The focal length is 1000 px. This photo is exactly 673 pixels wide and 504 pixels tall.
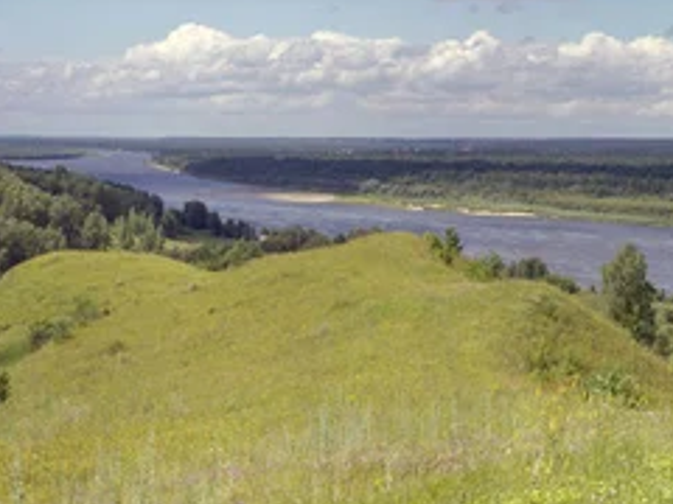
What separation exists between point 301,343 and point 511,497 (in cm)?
2845

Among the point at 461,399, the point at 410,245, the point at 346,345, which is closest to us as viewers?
the point at 461,399

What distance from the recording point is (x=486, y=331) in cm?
2966

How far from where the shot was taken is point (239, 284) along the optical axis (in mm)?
53883

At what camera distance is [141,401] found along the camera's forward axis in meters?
32.4

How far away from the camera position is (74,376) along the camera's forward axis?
150 ft

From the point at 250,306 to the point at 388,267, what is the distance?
22.0ft

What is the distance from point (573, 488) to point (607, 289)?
69592 mm

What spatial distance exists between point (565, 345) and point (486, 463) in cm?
1882

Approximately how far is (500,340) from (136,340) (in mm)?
26637

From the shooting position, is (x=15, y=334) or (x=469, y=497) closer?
(x=469, y=497)

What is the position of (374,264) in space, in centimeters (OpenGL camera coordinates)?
(170, -62, -4764)

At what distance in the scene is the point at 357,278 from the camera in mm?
45079

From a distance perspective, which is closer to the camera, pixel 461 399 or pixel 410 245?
pixel 461 399

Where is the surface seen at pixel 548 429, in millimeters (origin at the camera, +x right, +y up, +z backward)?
(2395, -2043, -11744)

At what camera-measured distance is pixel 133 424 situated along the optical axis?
82.1 ft

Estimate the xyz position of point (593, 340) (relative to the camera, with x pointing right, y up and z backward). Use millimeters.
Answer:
(7502, -2626, -30475)

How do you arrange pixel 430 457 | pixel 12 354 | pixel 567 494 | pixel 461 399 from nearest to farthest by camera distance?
pixel 567 494
pixel 430 457
pixel 461 399
pixel 12 354

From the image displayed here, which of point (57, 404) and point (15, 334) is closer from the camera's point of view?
point (57, 404)

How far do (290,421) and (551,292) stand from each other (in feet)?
58.6

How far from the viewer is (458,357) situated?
2764 cm

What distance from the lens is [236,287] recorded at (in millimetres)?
53339

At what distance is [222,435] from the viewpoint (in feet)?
63.0
